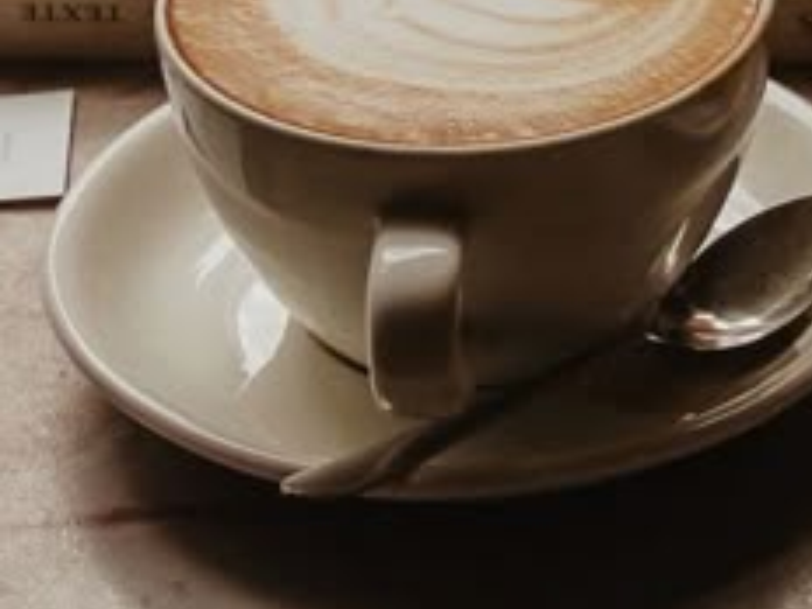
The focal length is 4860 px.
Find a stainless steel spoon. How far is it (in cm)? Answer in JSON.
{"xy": [684, 323], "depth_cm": 89.6}
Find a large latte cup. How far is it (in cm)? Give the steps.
Location: (467, 106)
Edge pixels: (194, 155), (761, 50)
Span in pixels = sqrt((761 - 194)^2 + (155 - 50)^2) = 577 px
Physical span: about 10.3 cm
Distance = focal length * physical span / span in pixels = 4860 * 10.3 / 577 = 86.8 cm
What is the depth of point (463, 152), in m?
0.834
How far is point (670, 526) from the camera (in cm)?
87.9
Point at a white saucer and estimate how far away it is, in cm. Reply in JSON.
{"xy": [320, 407], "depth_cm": 88.0}
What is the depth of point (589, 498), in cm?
88.2
